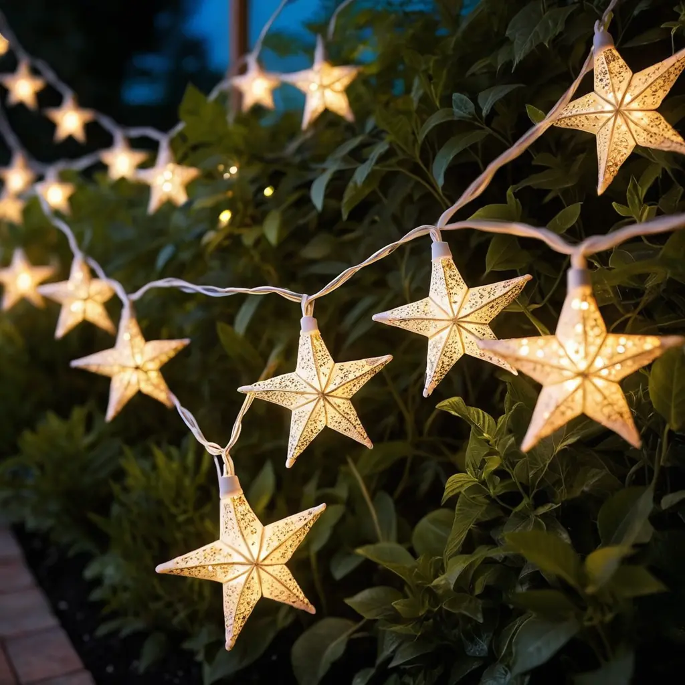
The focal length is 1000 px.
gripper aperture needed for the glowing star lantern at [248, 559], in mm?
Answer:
80
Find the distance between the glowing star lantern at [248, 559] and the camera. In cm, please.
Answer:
46.4
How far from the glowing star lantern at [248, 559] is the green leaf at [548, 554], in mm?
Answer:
141
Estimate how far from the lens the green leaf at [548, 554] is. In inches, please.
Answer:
16.0
